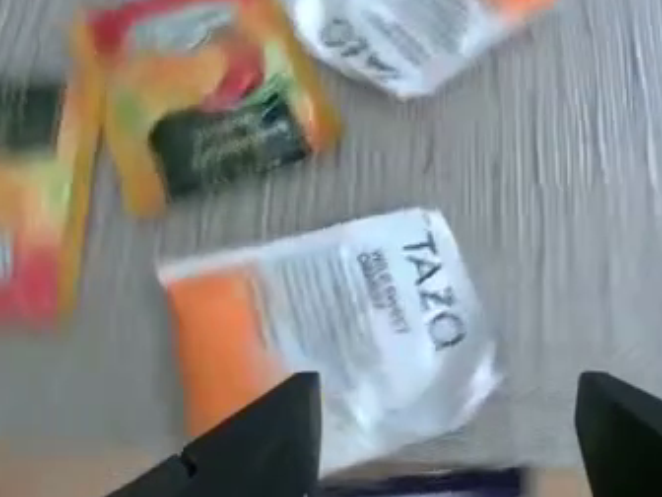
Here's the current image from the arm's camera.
Q: What's the as-the-crow-flies distance from the surface at (450, 28) to the surface at (529, 194) (m)?
A: around 0.065 m
Q: What's the as-the-crow-flies distance from the surface at (42, 415) to the orange-and-white sachet located at (330, 336) (m)?
A: around 0.075 m
Q: What's the as-the-crow-flies distance from the surface at (347, 251) to the surface at (22, 38) (m)?
A: around 0.122 m
Q: What's the as-the-crow-flies distance from the surface at (186, 24) to the surface at (359, 12) (m)?
A: around 0.056 m
Q: The surface at (22, 38) or the orange-and-white sachet located at (330, 336): which one is nearer the camera?
A: the orange-and-white sachet located at (330, 336)
Q: i need the depth for the surface at (359, 12)
(Unit: m)
A: around 0.219 m
